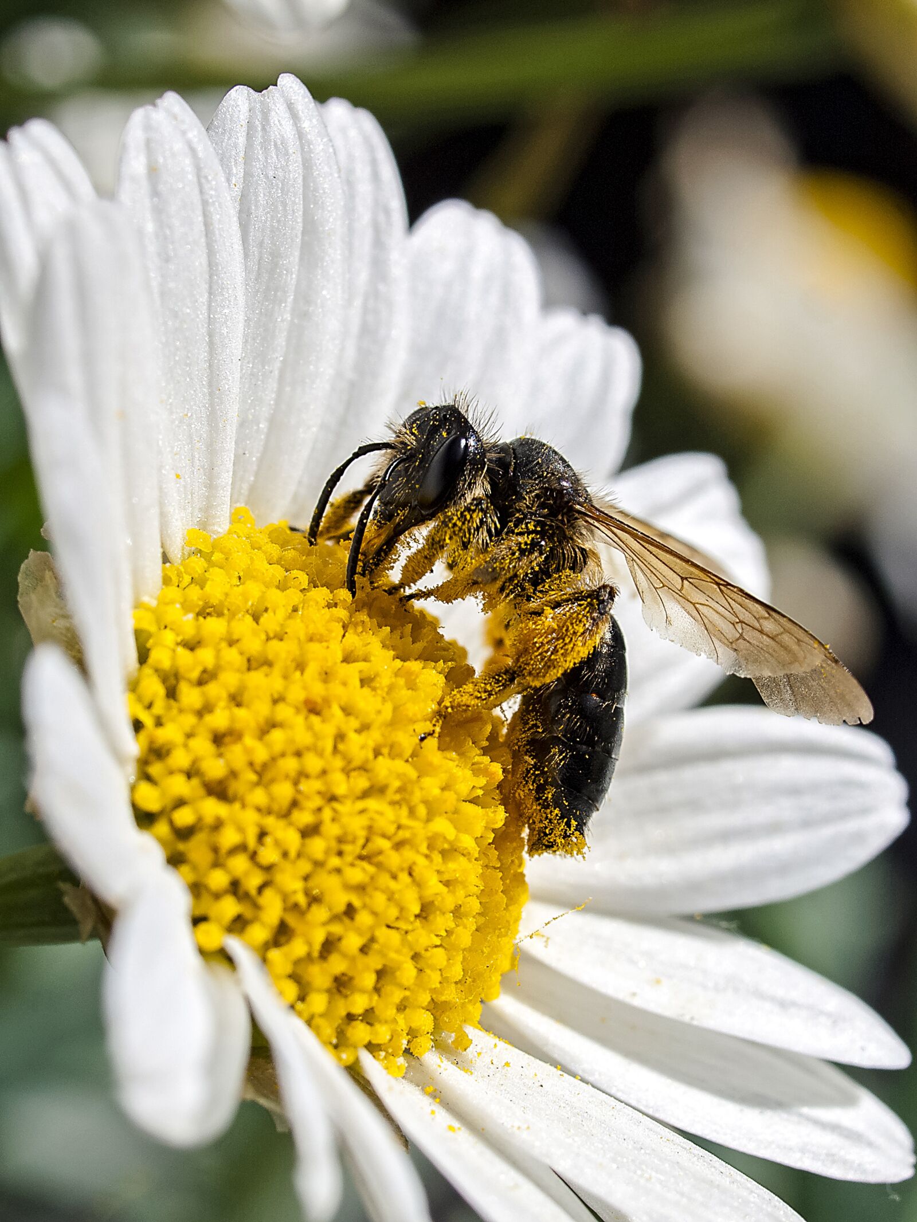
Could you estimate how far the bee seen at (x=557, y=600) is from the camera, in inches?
2.0 in

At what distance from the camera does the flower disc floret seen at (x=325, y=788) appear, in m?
0.046 m

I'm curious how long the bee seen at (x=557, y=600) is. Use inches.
0.5 in

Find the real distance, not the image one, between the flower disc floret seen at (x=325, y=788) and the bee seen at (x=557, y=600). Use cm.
0.8 cm

